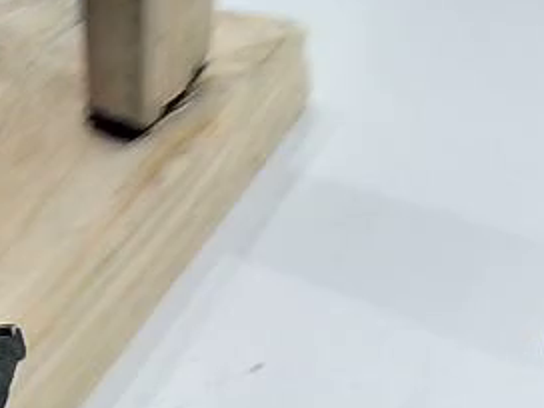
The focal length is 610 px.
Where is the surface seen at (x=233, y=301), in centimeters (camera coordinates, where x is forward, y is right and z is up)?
(15.5, -1.0, -2.5)

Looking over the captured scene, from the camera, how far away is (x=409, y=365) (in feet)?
0.453

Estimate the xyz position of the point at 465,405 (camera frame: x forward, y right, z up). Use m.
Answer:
(0.129, 0.043, -0.045)

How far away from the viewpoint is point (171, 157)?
16.1 centimetres

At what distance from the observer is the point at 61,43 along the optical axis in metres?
0.206

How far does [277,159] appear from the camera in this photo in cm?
19.5

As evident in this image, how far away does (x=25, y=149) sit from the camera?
0.552 feet

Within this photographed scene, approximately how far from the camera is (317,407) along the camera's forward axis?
0.433ft

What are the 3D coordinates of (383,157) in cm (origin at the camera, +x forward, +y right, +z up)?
(19.2, 3.5, 1.4)

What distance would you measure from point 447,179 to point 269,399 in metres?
0.088

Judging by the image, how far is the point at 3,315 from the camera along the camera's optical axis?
129mm

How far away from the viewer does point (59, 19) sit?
8.59 inches

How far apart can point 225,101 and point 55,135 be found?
0.154 feet

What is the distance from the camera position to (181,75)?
0.176m
